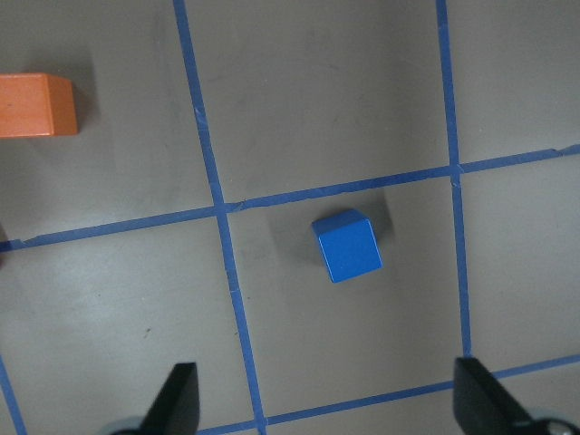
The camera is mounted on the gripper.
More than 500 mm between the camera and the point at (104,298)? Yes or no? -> no
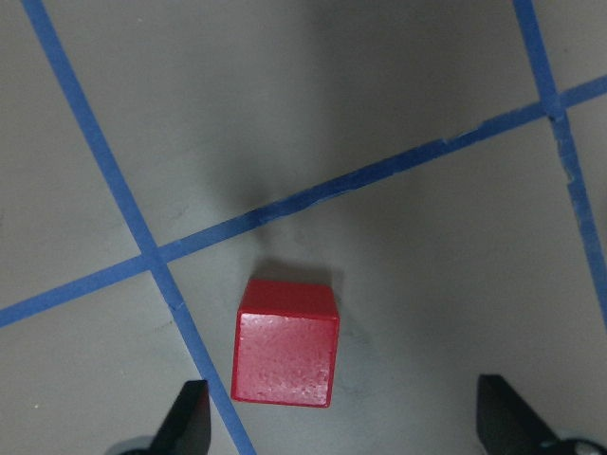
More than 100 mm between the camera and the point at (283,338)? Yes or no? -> yes
